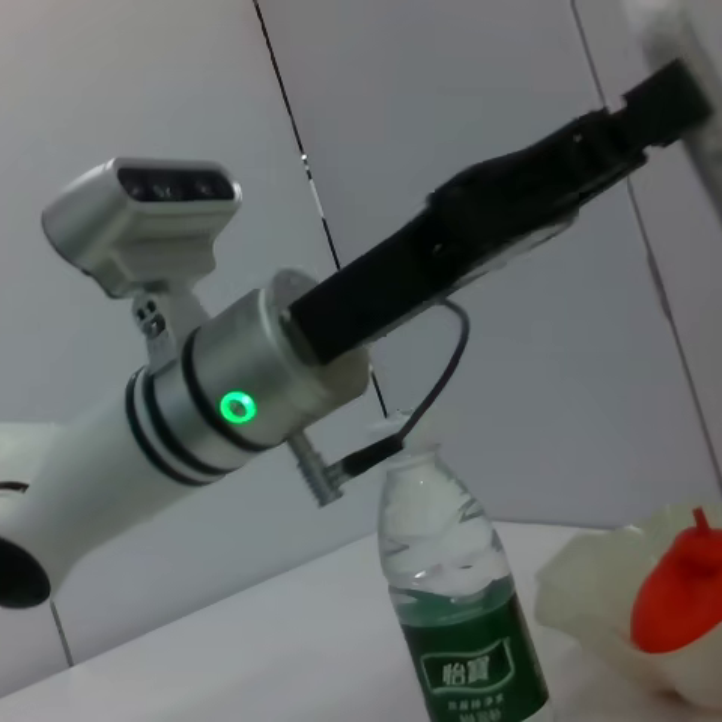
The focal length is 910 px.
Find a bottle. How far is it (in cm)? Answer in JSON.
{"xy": [461, 611], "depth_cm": 42.7}
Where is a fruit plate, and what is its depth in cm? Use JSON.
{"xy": [605, 579], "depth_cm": 54.3}
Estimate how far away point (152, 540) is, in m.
0.92
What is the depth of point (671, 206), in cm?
62.2
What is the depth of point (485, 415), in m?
0.87
